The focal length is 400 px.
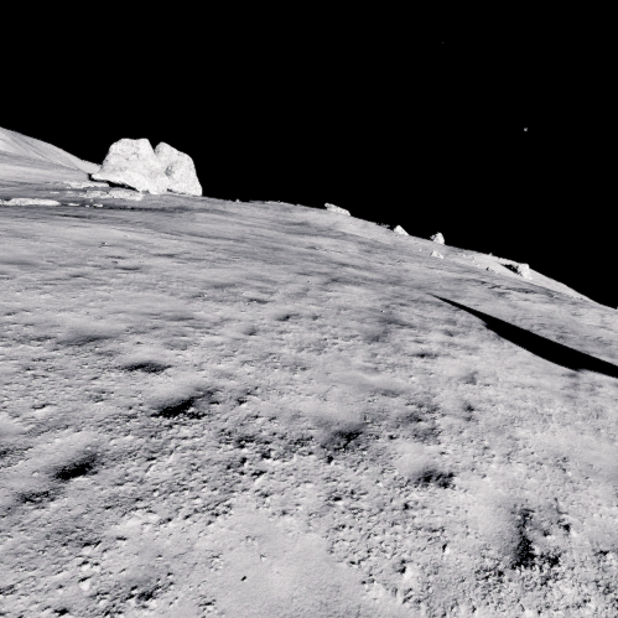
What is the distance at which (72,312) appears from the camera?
22.3 feet

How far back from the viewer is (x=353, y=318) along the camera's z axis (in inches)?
402

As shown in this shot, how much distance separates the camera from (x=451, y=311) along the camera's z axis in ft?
45.4

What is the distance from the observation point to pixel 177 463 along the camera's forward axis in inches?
166

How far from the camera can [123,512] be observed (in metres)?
3.56

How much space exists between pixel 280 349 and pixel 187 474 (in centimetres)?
345

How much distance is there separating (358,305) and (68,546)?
30.2ft

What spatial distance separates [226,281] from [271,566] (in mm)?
7883

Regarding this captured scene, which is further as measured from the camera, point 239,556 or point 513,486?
point 513,486

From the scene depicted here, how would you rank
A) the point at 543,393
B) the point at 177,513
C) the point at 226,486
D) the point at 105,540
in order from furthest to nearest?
the point at 543,393 > the point at 226,486 > the point at 177,513 > the point at 105,540

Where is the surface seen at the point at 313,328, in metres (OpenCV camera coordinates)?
(0.09, 0.41, 8.82)

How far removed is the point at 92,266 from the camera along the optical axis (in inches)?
363

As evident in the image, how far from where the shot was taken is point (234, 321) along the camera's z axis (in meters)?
8.11

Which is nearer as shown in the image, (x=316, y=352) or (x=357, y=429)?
(x=357, y=429)

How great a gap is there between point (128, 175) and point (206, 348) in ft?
126

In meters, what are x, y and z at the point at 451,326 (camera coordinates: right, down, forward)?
(4.14, 0.47, 11.81)

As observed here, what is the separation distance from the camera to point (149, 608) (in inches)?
115

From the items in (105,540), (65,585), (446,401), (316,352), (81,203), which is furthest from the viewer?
(81,203)

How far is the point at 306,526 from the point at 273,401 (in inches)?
79.7

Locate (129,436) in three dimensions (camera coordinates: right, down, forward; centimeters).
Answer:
(-199, 139, 441)

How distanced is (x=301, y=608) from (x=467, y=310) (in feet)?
43.4

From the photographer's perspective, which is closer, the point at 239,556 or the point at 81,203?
the point at 239,556

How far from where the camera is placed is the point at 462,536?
4.30 meters
